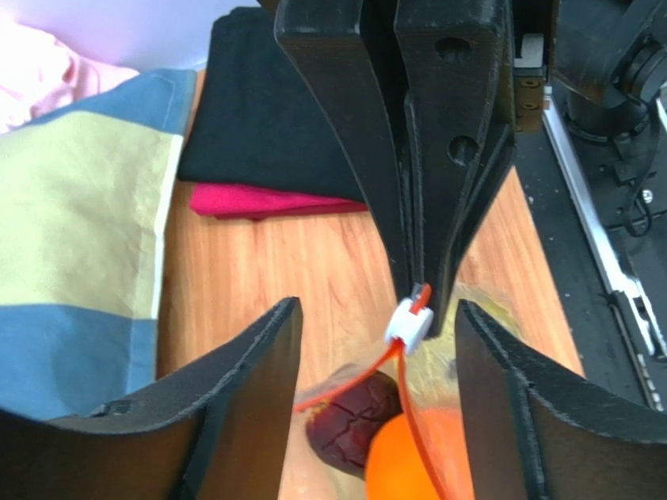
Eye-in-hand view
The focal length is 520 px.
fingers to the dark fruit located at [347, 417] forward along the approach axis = 3.5 cm.
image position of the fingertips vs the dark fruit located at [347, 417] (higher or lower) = Higher.
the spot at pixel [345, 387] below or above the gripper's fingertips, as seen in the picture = Below.
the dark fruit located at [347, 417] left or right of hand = Left.
